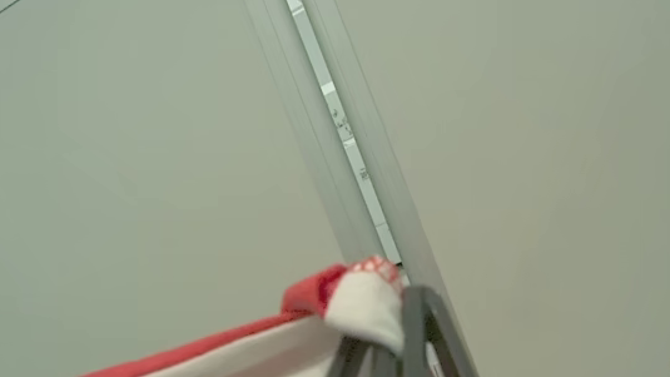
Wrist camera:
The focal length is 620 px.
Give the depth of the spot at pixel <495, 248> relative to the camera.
16.6 inches
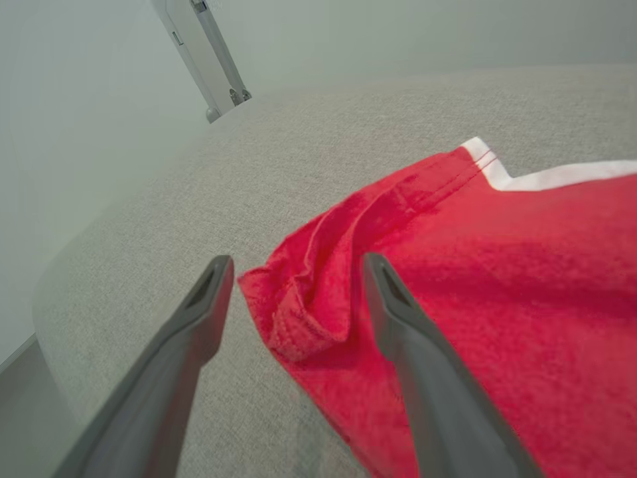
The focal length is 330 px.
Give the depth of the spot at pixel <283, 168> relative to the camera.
12.4 inches
